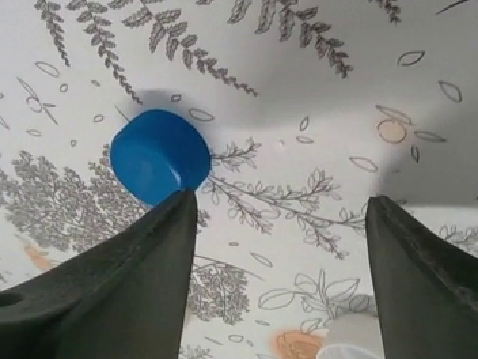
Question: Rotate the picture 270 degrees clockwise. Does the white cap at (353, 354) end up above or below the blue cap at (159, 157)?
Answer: Above.

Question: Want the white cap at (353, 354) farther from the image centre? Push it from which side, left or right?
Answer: Left.

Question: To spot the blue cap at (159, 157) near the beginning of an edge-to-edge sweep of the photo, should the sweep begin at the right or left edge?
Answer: Left.

